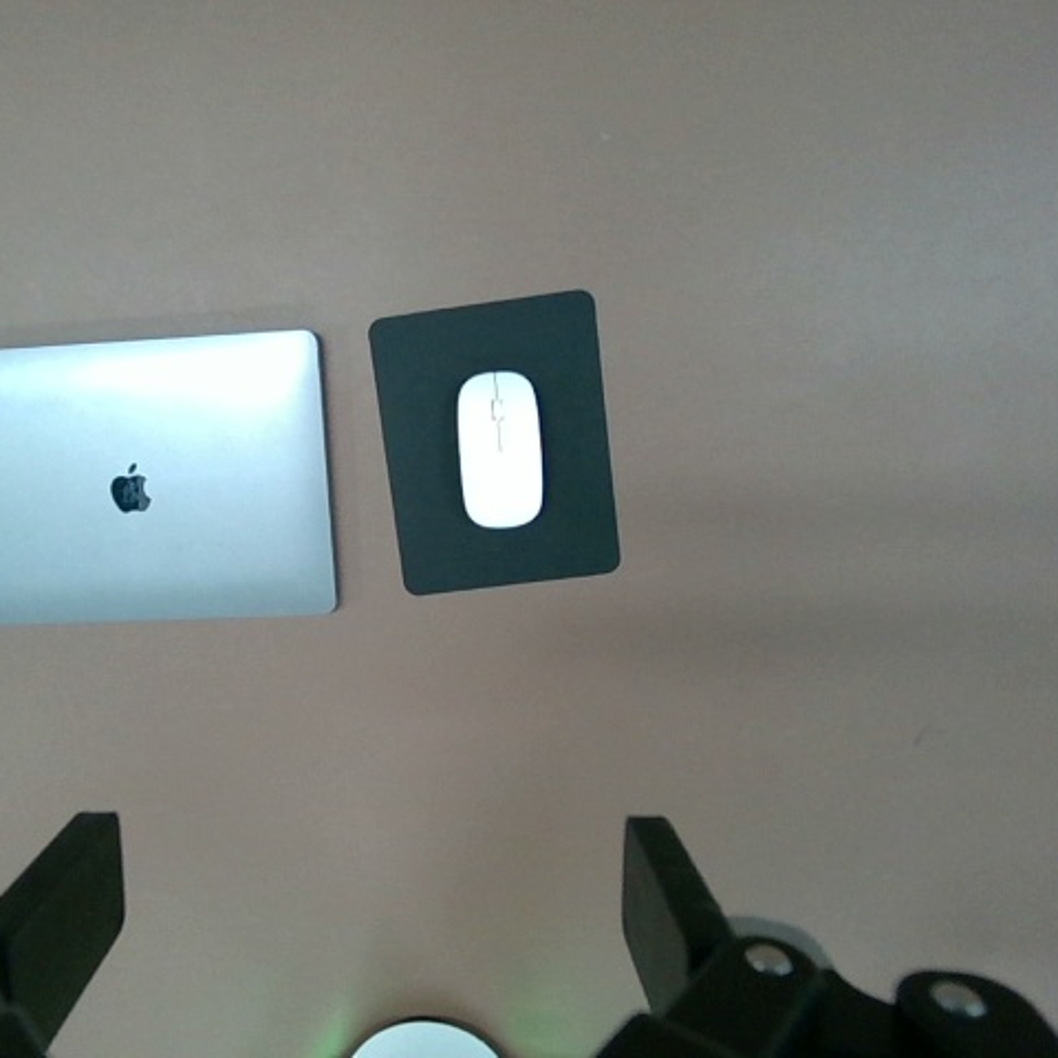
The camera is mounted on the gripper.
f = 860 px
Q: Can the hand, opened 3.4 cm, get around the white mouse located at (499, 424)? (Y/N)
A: N
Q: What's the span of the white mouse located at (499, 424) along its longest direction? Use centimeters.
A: 11.1 cm
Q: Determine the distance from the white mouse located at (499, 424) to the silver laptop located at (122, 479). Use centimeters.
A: 28.6 cm
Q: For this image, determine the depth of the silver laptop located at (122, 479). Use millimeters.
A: 645 mm
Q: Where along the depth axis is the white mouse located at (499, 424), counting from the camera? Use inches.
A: 24.2 in
